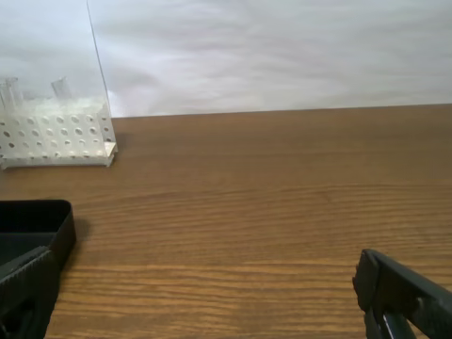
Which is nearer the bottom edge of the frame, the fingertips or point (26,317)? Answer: point (26,317)
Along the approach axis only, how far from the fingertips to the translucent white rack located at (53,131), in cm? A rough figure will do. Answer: approx. 35 cm
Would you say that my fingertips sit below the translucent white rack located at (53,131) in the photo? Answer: yes
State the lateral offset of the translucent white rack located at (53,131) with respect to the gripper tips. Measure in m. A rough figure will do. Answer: left by 0.23 m
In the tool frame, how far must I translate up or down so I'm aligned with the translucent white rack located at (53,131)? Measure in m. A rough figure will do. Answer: down by 0.09 m
